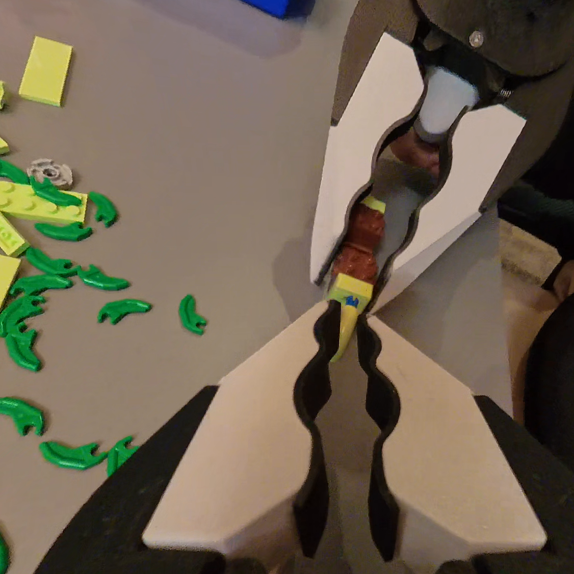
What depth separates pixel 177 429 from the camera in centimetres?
8.6

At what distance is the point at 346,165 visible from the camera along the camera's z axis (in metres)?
0.176

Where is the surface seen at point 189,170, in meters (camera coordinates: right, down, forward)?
(-0.045, -0.057, 0.239)

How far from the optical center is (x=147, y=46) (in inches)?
11.56

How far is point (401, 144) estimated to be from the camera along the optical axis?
0.226 metres

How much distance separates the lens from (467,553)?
5.3 centimetres

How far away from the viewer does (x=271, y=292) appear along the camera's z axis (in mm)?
203

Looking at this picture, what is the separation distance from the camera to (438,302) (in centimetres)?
22.6

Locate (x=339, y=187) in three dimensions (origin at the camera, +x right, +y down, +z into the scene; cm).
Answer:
(2.5, -3.9, 17.7)

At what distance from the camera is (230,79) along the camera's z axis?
299 millimetres

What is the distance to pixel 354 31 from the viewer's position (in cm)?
17.6

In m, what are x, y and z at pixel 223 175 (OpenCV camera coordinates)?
(-0.029, -0.057, 0.243)
